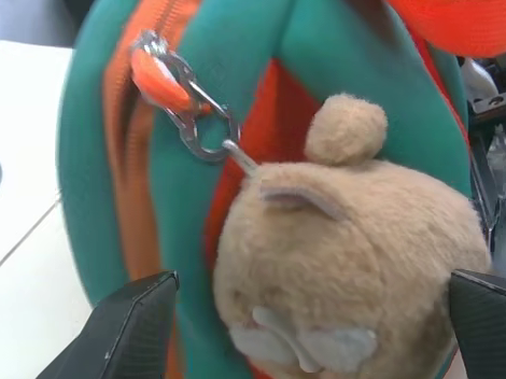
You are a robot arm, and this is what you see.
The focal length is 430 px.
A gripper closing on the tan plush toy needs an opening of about 2.7 inches.
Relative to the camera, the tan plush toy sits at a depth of 3.7 inches.
